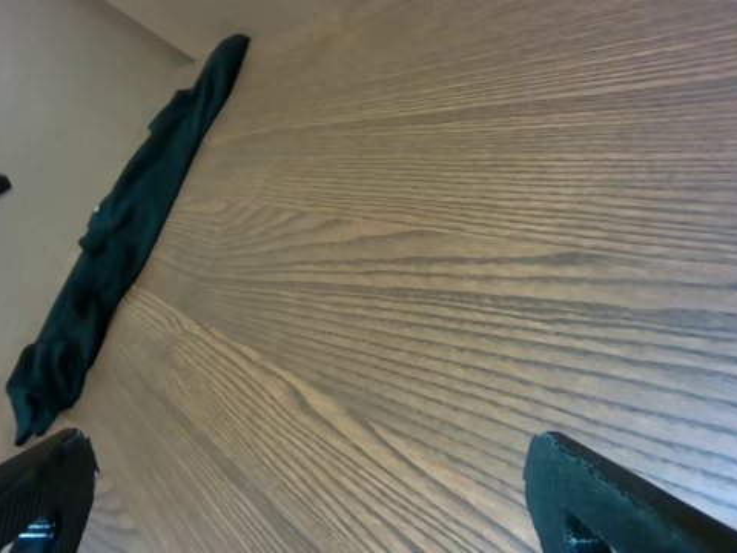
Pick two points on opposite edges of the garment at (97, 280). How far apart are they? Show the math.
Real span ≈ 57.4 cm
Opposite edges: (16, 443), (209, 57)
Apparent span = √((209 − 16)² + (443 − 57)²) = 432 px
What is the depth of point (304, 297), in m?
0.371
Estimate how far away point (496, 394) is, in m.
0.237
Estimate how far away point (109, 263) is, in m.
0.644
